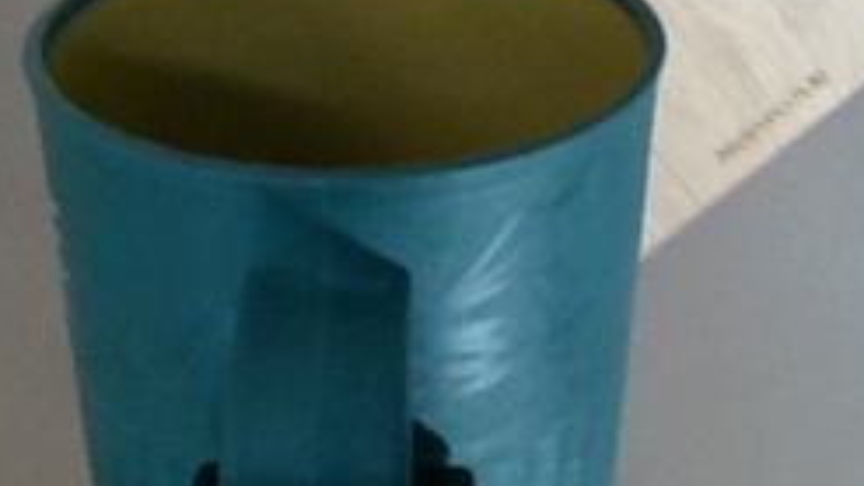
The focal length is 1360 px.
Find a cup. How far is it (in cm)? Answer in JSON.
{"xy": [309, 249], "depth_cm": 14.1}
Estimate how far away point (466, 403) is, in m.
0.152
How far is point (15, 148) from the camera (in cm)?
58.7
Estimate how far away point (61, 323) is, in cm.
64.4
